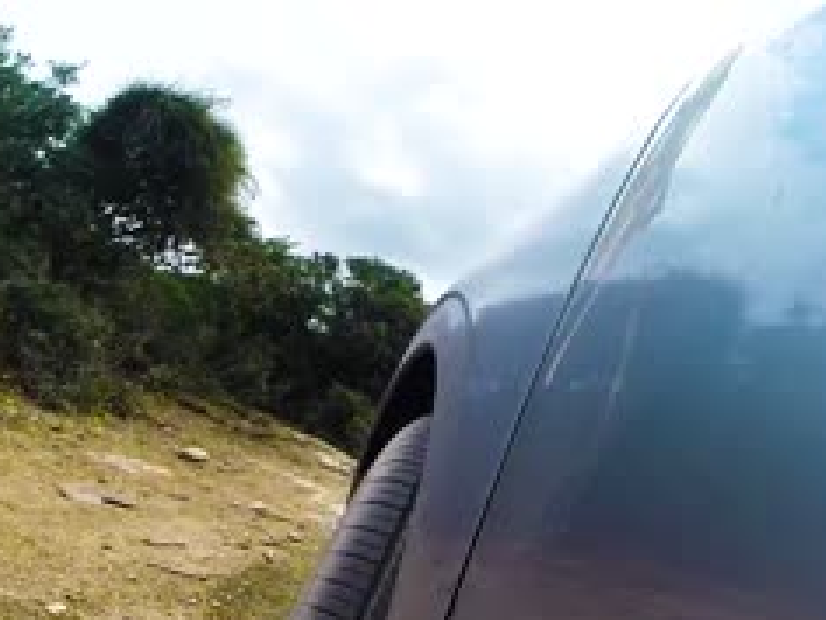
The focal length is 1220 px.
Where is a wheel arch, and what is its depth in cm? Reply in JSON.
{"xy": [404, 401], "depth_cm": 198.7}
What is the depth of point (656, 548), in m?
1.041
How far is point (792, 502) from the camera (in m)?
0.987
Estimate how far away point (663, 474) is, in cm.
105.7
